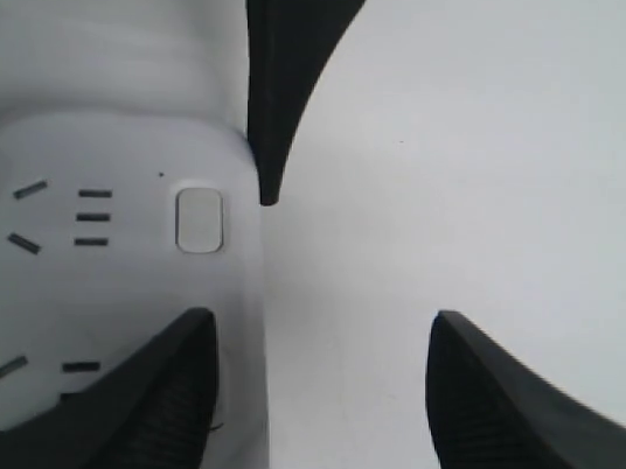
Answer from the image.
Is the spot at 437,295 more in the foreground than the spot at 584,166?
yes
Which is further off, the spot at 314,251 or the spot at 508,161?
the spot at 508,161
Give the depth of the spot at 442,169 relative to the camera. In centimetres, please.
roughly 21.2 centimetres
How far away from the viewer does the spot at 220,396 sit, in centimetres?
roughly 12.6 centimetres
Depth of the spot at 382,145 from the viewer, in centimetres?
roughly 20.9 centimetres
